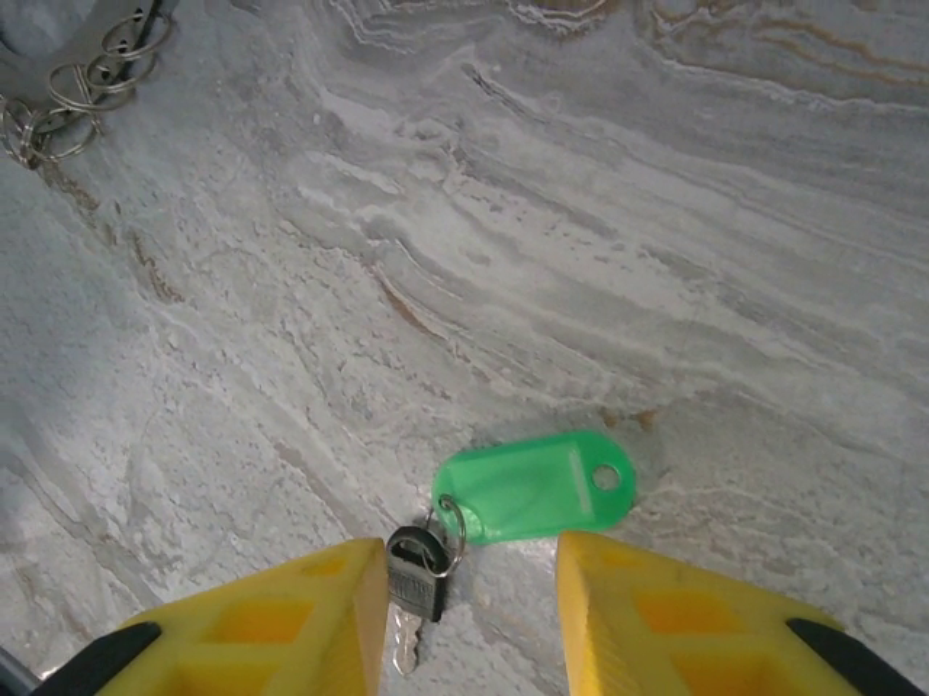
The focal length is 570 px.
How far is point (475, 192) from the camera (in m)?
0.13
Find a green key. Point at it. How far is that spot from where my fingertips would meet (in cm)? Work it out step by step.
Where the fingertips would meet: pixel (472, 563), depth ≈ 9.3 cm
Green key: pixel (530, 489), depth ≈ 12.8 cm
Ahead = object depth − fingertip depth = 12.8 − 9.3 = 3.5 cm
Right of the fingertips ≈ 1.3 cm
Down from the fingertips ≈ -0.4 cm
Total distance = √(ahead² + right² + down²) = √(3.5² + 1.3² + (-0.4)²) = 3.8 cm
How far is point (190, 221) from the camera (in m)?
0.18
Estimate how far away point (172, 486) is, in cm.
18.5
